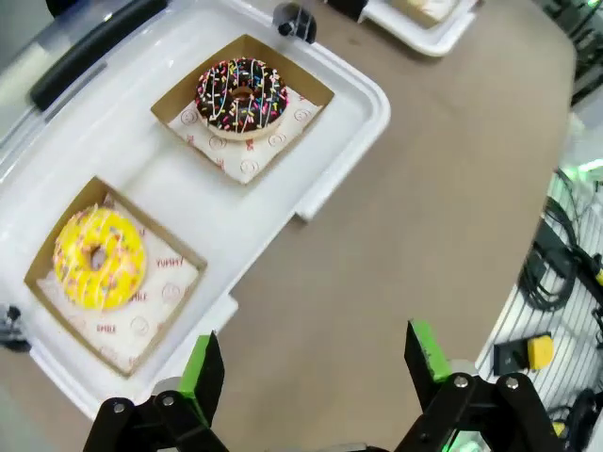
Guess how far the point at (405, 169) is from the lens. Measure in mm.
373
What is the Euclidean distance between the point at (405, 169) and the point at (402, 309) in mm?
157
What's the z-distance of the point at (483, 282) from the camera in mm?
362
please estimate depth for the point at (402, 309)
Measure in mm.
337
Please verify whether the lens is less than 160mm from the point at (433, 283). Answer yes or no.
No
